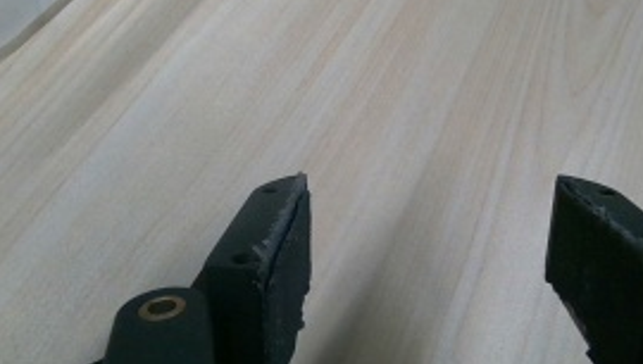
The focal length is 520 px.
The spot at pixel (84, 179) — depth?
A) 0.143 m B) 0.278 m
A

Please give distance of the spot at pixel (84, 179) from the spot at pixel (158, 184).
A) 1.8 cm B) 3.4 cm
A

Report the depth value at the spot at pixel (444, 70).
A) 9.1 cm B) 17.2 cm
B

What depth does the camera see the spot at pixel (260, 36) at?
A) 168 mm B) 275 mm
A

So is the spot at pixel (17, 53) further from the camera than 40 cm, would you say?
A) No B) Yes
A

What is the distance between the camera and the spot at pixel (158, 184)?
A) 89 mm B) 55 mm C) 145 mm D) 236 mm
C

